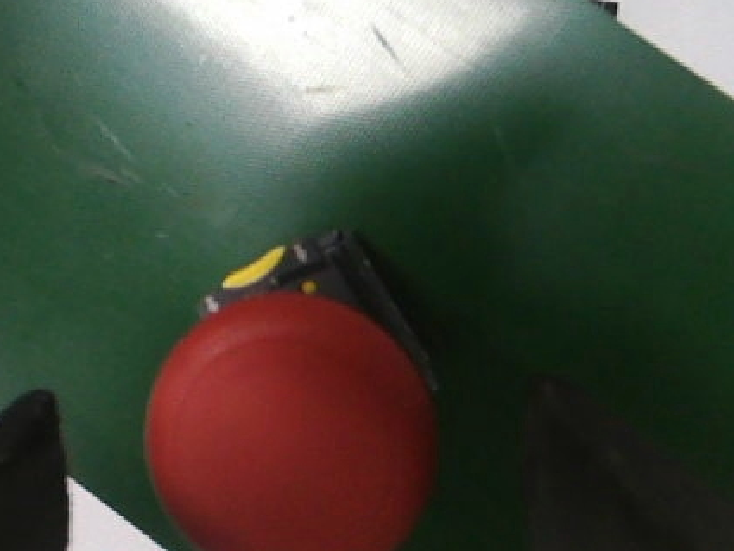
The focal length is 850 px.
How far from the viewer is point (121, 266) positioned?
0.600ft

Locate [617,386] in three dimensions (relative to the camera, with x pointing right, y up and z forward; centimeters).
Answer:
(5.1, -2.2, 18.2)

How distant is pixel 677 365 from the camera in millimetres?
181

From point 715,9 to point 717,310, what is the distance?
102mm

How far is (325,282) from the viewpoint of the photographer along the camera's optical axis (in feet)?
0.55

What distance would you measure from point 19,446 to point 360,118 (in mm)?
105

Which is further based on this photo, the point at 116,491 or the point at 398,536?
the point at 116,491

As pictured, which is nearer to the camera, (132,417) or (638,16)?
(132,417)

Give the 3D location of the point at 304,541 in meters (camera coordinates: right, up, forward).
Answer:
(-0.009, -0.036, 0.118)

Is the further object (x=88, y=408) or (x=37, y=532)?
(x=88, y=408)

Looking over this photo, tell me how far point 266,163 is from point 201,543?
8.4 cm

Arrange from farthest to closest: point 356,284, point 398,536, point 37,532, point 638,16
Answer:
point 638,16, point 356,284, point 398,536, point 37,532

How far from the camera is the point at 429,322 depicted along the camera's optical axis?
0.18 metres

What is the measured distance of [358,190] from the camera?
0.18 metres

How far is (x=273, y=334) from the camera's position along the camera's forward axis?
121 mm

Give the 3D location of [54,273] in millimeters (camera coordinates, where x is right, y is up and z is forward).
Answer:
(-69, 0, 184)

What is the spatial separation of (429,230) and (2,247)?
0.09 meters

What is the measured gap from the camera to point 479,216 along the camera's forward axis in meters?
0.18

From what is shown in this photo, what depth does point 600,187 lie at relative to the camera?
17.6 centimetres

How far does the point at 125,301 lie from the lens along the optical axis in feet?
0.60

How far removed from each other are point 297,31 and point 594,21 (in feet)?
0.20

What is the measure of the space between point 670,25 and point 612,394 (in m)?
0.11

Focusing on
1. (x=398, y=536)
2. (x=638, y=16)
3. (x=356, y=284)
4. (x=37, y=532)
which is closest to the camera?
(x=37, y=532)
